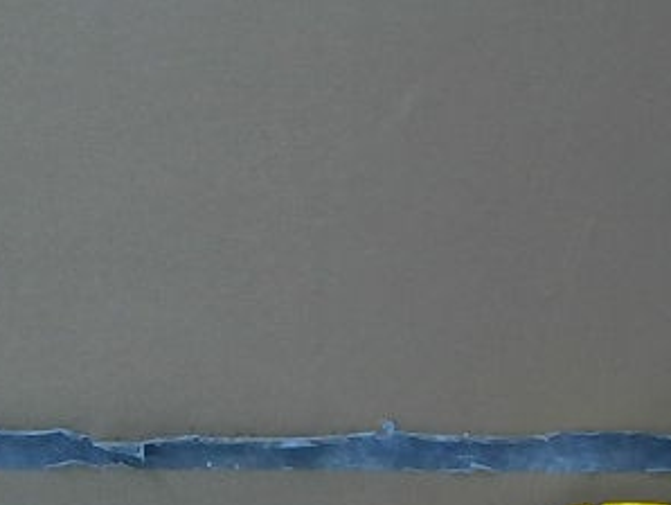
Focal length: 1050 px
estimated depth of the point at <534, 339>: 9 inches
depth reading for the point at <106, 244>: 9 inches
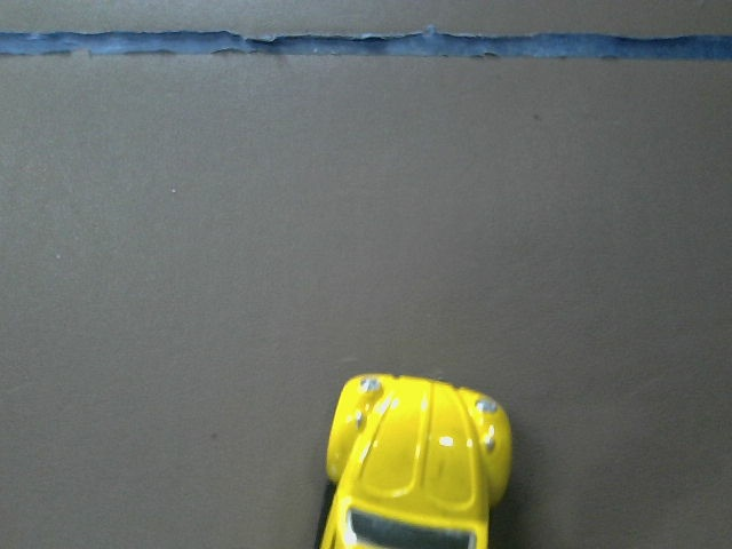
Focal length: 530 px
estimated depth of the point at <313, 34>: 7 inches
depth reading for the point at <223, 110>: 7 inches
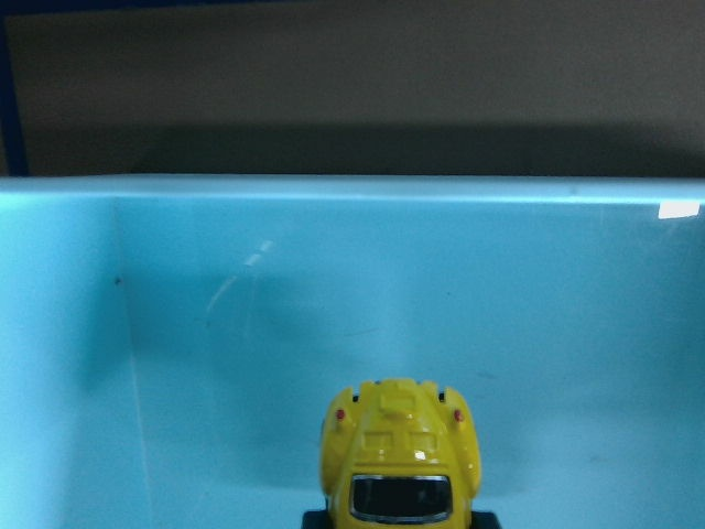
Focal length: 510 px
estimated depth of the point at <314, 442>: 10 inches
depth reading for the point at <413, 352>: 9 inches
